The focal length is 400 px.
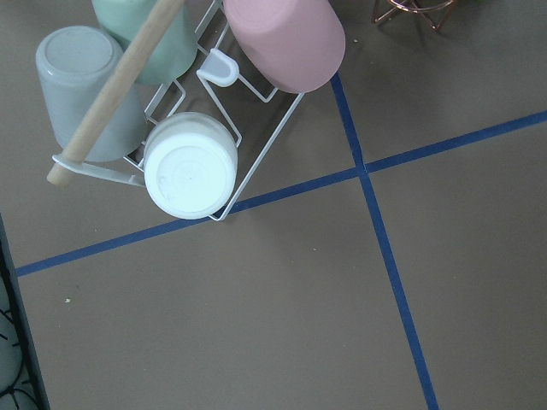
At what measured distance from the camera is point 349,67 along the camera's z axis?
15.88 inches

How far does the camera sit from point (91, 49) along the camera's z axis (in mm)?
280

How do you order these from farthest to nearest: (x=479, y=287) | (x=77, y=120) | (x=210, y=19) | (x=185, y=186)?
(x=210, y=19), (x=479, y=287), (x=77, y=120), (x=185, y=186)

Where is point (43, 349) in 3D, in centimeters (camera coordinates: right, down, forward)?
(-25.8, 15.9, 44.3)

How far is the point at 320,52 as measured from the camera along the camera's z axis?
30.0cm

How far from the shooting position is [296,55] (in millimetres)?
288

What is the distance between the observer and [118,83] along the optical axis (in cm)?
25.0

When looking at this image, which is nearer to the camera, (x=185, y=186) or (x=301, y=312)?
(x=185, y=186)

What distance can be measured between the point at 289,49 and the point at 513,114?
24.4cm

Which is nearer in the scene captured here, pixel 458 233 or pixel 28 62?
pixel 458 233

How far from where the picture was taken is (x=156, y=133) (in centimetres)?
28.6

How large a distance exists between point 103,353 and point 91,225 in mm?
140

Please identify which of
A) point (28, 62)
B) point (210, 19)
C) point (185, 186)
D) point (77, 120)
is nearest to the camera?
point (185, 186)

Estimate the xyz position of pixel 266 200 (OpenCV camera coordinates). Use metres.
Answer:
(-0.008, -0.007, 0.413)

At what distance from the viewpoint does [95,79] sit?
27.2 cm

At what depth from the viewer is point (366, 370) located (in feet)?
1.30

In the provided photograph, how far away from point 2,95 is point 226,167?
0.36 meters

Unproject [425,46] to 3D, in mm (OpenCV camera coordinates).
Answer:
(150, -160, 394)

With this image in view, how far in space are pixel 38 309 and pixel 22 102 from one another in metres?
0.23

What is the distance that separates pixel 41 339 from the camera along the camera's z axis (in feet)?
1.45

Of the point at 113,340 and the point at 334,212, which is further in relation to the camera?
the point at 113,340

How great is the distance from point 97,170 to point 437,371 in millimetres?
358

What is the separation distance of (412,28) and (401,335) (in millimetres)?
305
